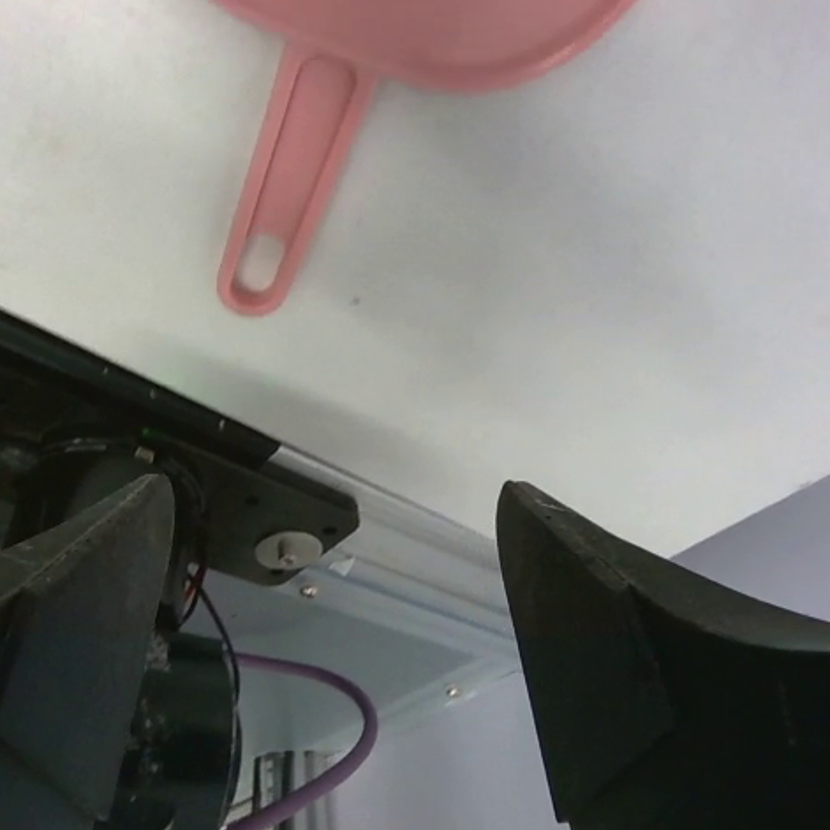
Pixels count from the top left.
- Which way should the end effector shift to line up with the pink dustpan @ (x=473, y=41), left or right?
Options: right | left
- right
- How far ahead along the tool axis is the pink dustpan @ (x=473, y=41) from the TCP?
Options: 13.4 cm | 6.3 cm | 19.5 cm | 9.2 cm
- 9.2 cm
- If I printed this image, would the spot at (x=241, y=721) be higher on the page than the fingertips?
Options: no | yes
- no
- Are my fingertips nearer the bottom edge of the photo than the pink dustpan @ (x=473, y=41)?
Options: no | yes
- yes
